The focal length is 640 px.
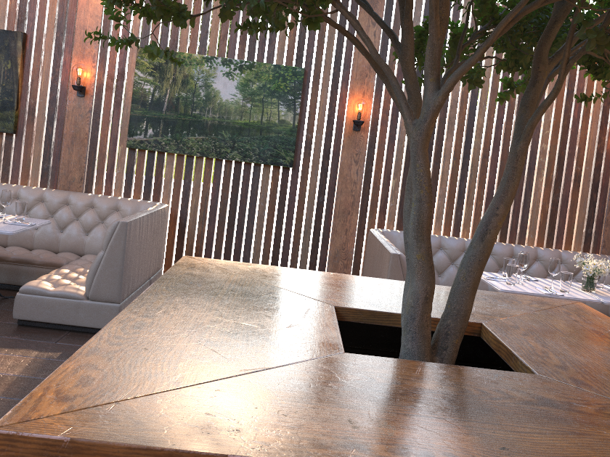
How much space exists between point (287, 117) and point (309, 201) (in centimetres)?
86

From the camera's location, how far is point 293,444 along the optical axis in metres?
1.16

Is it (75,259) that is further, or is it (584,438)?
(75,259)

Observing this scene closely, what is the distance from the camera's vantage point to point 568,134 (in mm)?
6388

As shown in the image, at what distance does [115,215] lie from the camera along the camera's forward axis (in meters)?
6.21

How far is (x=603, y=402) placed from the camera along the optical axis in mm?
1565

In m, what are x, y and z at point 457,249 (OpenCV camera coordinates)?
(1.49, 0.21, 6.28)

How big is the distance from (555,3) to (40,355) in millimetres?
3724

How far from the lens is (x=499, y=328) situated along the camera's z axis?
7.17 ft

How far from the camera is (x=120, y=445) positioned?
3.56ft

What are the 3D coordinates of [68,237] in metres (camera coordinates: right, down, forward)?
(-2.23, 0.08, 6.14)

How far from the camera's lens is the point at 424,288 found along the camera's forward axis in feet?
6.13

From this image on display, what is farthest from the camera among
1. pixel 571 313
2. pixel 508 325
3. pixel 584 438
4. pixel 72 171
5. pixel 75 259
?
pixel 72 171

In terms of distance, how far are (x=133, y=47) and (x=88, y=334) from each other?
116 inches

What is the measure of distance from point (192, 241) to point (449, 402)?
5.25m

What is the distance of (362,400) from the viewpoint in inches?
55.1

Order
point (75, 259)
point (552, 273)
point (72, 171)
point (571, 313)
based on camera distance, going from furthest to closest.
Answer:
1. point (72, 171)
2. point (75, 259)
3. point (552, 273)
4. point (571, 313)

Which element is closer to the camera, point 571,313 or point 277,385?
point 277,385

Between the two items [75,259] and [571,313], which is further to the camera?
[75,259]

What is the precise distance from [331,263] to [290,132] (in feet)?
4.54

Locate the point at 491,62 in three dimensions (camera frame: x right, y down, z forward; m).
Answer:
(1.87, -1.66, 6.30)

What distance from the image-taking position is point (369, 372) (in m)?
1.58

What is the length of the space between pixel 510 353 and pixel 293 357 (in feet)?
2.35
